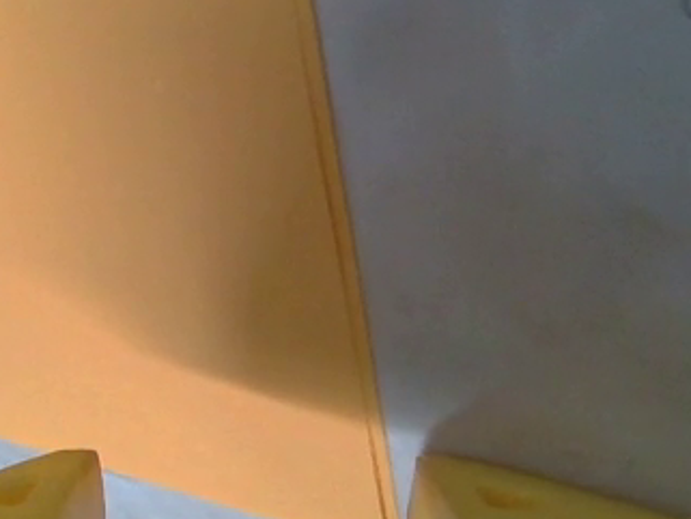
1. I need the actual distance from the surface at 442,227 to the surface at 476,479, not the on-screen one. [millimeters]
26 millimeters
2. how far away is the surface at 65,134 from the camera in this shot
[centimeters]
9.5 centimeters
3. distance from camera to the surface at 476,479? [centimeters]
8.6 centimeters
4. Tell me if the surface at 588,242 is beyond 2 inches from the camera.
yep
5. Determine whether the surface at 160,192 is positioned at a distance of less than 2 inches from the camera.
nope
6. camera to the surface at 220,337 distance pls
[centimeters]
9.9 centimeters
